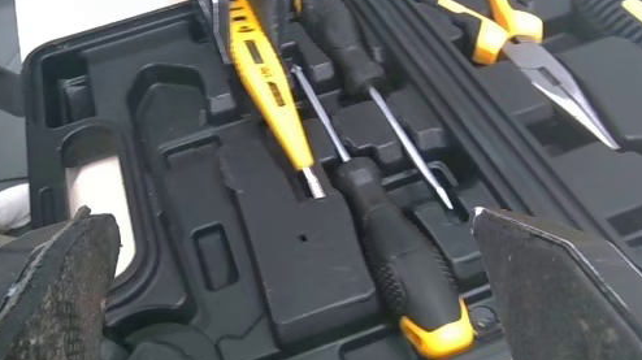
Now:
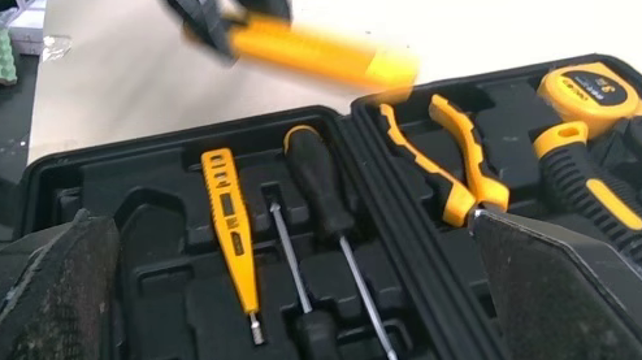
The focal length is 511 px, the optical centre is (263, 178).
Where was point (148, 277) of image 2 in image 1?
[174, 152]
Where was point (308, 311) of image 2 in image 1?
[348, 160]
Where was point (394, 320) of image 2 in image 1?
[436, 162]
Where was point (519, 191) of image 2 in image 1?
[551, 23]
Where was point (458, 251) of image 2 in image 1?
[496, 85]
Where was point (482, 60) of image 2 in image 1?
out of view
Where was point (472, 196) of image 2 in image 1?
[504, 31]
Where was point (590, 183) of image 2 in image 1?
[627, 3]
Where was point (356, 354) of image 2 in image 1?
[402, 198]
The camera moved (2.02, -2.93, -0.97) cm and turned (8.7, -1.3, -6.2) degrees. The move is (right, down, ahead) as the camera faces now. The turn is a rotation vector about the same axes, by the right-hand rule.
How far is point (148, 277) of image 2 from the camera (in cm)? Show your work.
In image 1: (174, 152)
Lens distortion: small
Without the rotation = (174, 152) rotated by (-8.7, 1.3, 6.2) degrees = (185, 221)
Shift in y = 221 - 277 = -56 px
Pixels from centre = 221 - 178 = 43 px
Depth = (focal length * move down - pixels from centre * move ahead) / shift = (511 * (-2.93) - 43 * (-0.97)) / (-56) = (-1497.23 - (-41.71)) / (-56) = -1455.52 / (-56) = 26.0 cm
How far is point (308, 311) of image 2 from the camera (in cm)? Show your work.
In image 1: (348, 160)
Lens distortion: small
Without the rotation = (348, 160) rotated by (-8.7, 1.3, 6.2) degrees = (358, 248)
Shift in y = 248 - 311 = -63 px
Pixels from centre = 248 - 178 = 70 px
Depth = (focal length * move down - pixels from centre * move ahead) / shift = (511 * (-2.93) - 70 * (-0.97)) / (-63) = (-1497.23 - (-67.9)) / (-63) = -1429.33 / (-63) = 22.7 cm
